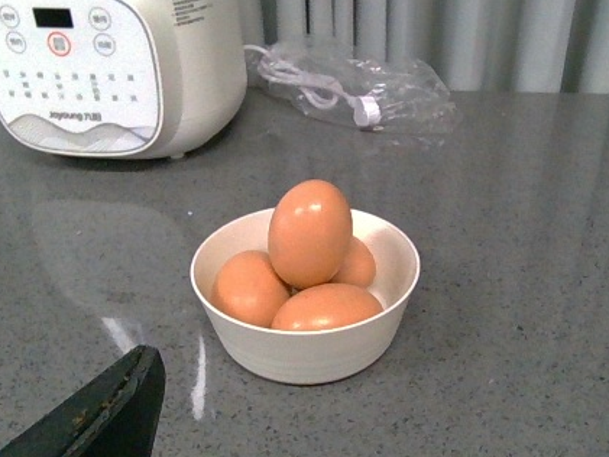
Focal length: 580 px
> Depth of the white bowl at [311, 347] from the viewer? Round it. Say it as you would aloud.
ten inches
> How much more distant than the spot at [466, 333] is the spot at [493, 88]? Round it. Say it as you would aloud.
sixteen inches
> i need the depth for the big white cooker at [109, 52]
Round it. Say it as you would aloud.
eighteen inches
> Say how much deeper the spot at [2, 171] sits than the spot at [58, 275]. Round it. Say it as you would aloud.
six inches
> Work out how far the topmost egg at [311, 233] is from the camera's viewpoint. Round it. Say it as you would aloud.
eleven inches
> whats closer to the camera the spot at [28, 132] or the spot at [249, 444]
the spot at [249, 444]
